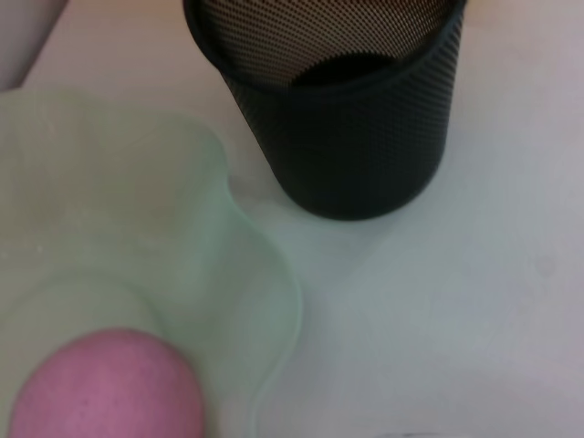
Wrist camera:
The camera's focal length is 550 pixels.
Of the point at <94, 36> and the point at <445, 291>, the more distant from the viewpoint is the point at <94, 36>.
The point at <430, 232> sits 23.3 cm from the camera.
From where the picture was taken, the point at <464, 396> is about 20.9 cm away.
The estimated depth of the point at <432, 370> from the camera is 21.5 cm.
The distance from the camera to the point at <88, 306> is 25.2 cm.
